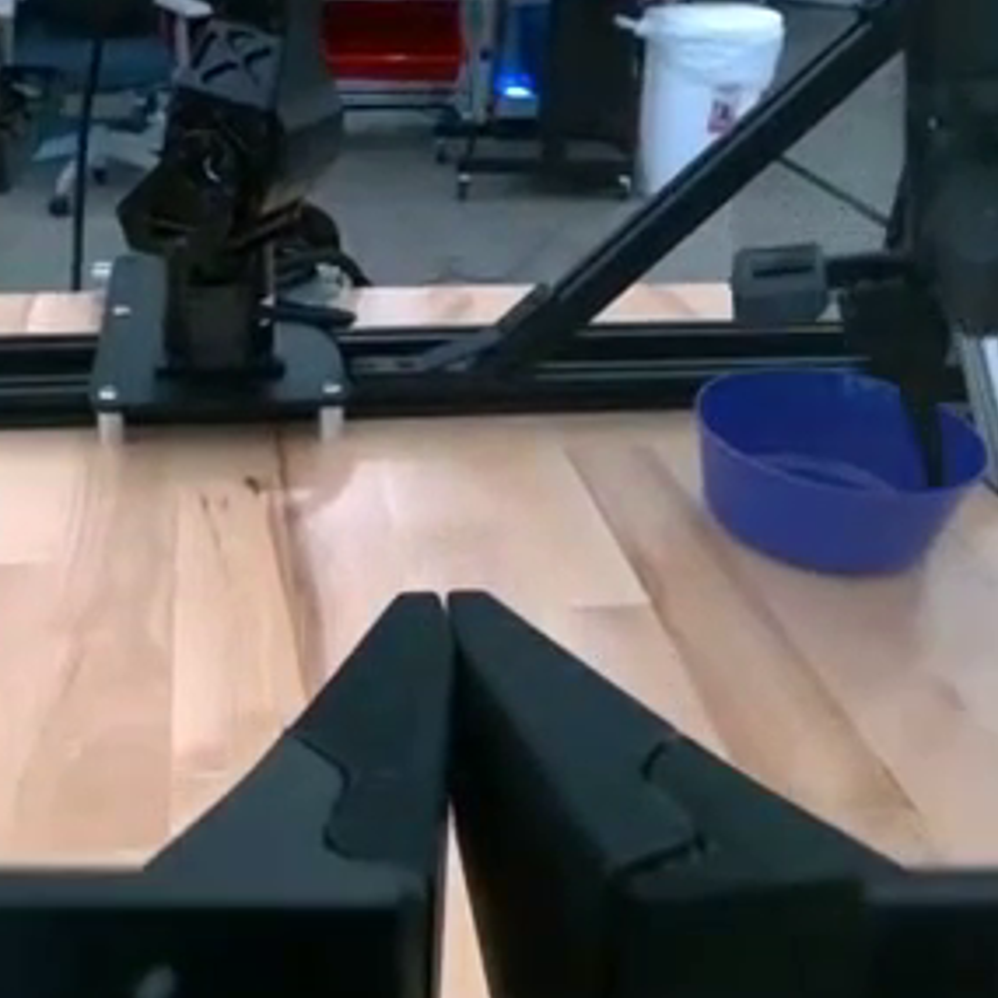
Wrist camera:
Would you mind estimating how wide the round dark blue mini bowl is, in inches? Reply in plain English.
The width of the round dark blue mini bowl is 4.4 inches.
